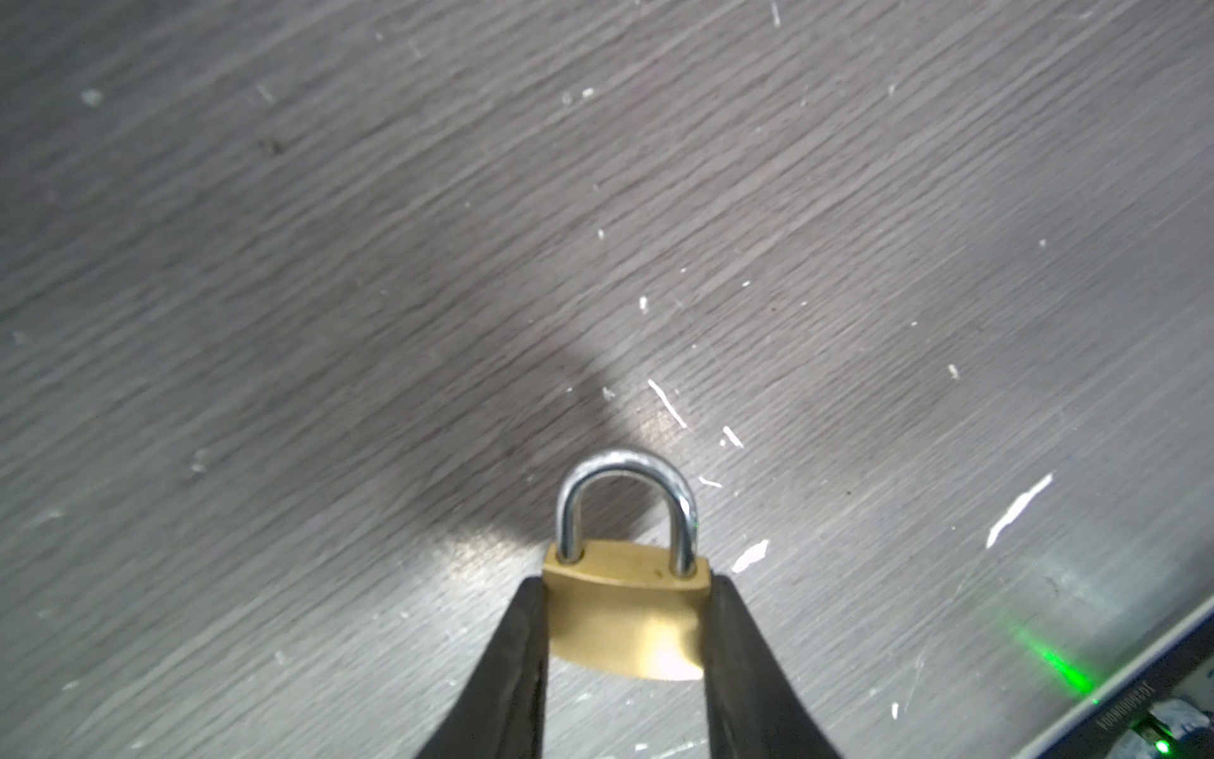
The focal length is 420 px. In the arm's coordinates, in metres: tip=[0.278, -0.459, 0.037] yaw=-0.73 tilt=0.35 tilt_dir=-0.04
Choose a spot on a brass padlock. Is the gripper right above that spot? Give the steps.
Brass padlock: pixel (625, 625)
Spot straight below the gripper: (619, 607)
Offset right in the picture ≈ -0.001 m
Offset up in the picture ≈ 0.001 m
Picture right, in the arm's axes = (cos(yaw), sin(yaw)) = (cos(-0.73), sin(-0.73)) = (0.745, -0.667)
Picture up, in the arm's axes = (-sin(yaw), cos(yaw)) = (0.667, 0.745)
Move = offset right × picture right + offset up × picture up = -0.001 × (0.745, -0.667) + 0.001 × (0.667, 0.745) = (0.000, 0.001) m
Target = tip + move = (0.278, -0.459) + (0.000, 0.001) = (0.278, -0.458) m
Distance to move = √(0.000² + 0.001²) = 0.001 m
Lined up (within 0.02 m)? 0.001 < 0.02, so yes
